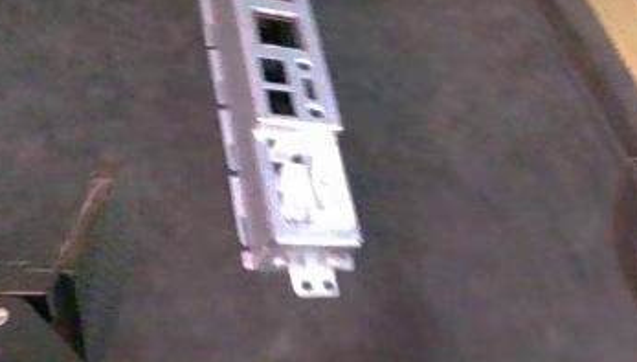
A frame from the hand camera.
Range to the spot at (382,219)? 292 mm
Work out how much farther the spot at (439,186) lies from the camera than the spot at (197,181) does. 42 mm
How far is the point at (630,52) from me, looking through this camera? 387 mm
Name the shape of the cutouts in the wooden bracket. The bracket is metal, not wooden; its cutouts are rectangular and round.
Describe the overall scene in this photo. A long, silvery metal bracket with several cutouts lies on a dark, dull surface. Part of a black object shows in the lower left corner, and a tan area is visible at the upper right. The image is rather blurry.
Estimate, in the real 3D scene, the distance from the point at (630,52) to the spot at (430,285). 182 mm
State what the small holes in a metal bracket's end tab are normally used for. Fastening it with screws.
